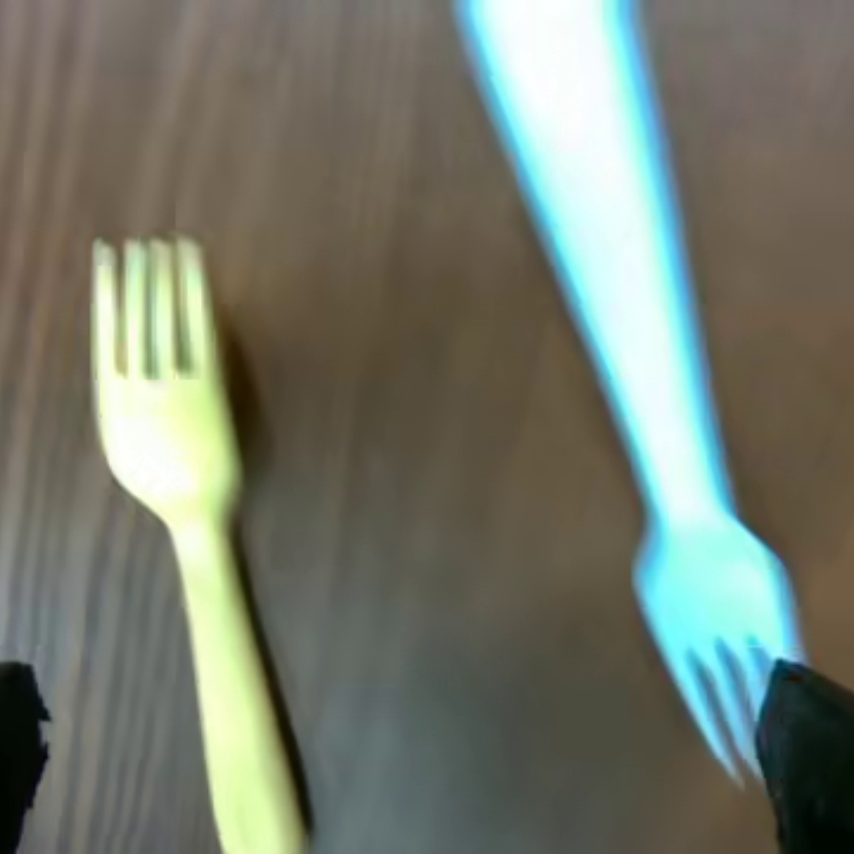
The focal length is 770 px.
> How far apart are the fingertips and the white fork at pixel column 629, row 333, in mm? No need to be exact. Tell me briefly.
Around 76 millimetres, I'd say.
> Give the distance from the end effector fingertips to the cream fork at pixel column 188, row 513. In mm, please. No need to be exact. Tell me briefly.
roughly 71 millimetres
